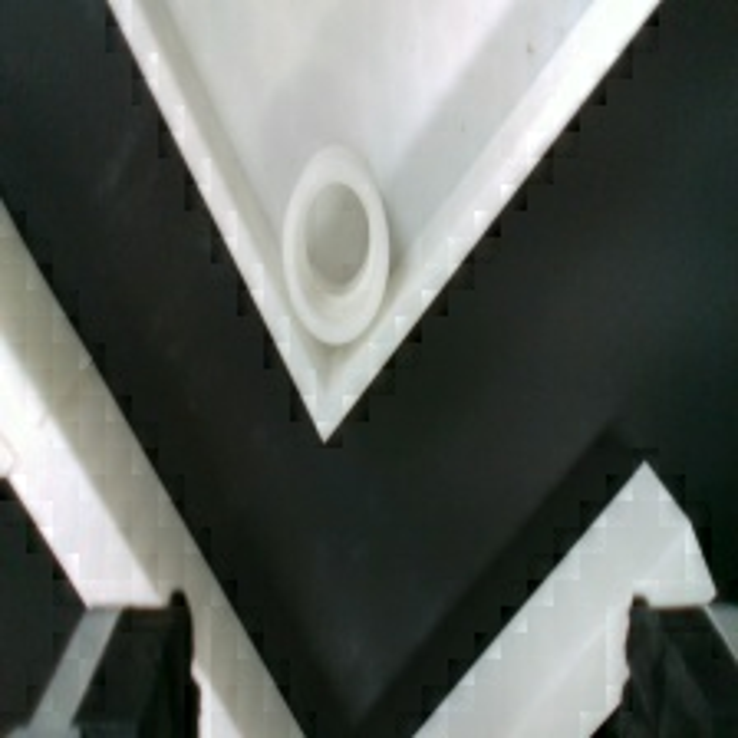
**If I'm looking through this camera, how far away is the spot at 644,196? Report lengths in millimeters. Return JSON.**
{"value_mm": 185}

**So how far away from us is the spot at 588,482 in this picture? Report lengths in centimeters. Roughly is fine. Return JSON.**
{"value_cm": 20}

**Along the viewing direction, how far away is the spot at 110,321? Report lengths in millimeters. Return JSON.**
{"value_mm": 186}

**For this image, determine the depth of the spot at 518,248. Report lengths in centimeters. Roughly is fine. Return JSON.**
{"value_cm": 19}

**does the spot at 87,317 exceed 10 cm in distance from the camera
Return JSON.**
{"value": true}

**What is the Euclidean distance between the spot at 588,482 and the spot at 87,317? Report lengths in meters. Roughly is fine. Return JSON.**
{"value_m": 0.19}

